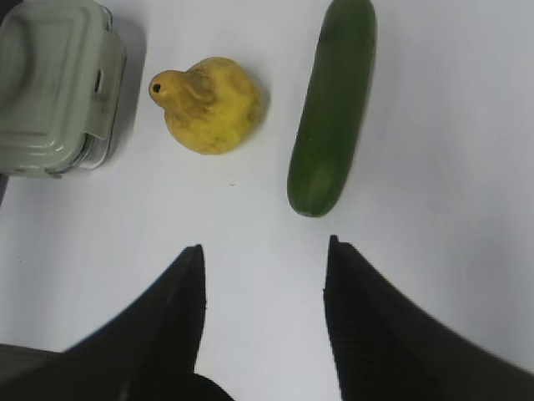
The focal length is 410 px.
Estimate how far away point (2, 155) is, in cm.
31.4
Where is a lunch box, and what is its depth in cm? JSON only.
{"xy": [54, 88], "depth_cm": 31.5}
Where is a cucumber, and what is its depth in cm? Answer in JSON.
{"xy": [331, 104], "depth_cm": 28.6}
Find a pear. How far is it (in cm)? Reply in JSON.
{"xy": [213, 104], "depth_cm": 28.1}
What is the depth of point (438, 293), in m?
0.279
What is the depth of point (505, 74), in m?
0.299
